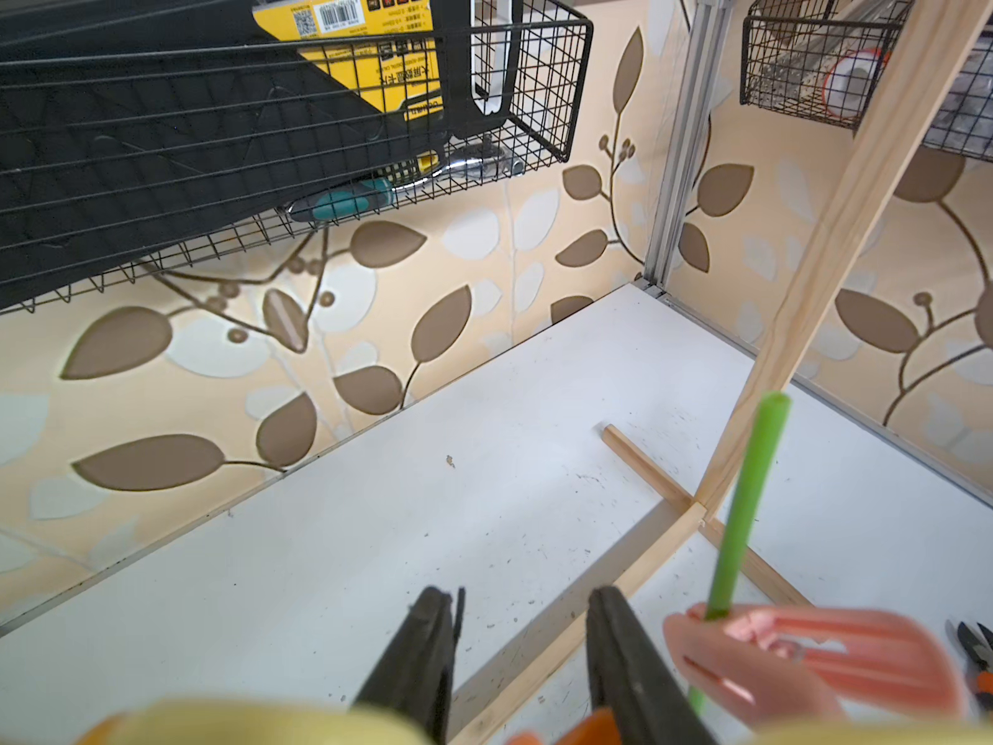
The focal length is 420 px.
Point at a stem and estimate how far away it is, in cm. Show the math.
Position in the image: (943, 205)
Edges: (946, 203), (991, 283)
Span in pixels = √((991 - 946)² + (283 - 203)²) = 92 px
True span ≈ 9.4 cm
Depth = focal length × true span / span in pixels = 420 × 9.4 / 92 = 42.9 cm
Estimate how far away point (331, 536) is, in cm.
45.4
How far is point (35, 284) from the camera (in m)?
0.186
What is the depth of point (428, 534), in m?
0.452
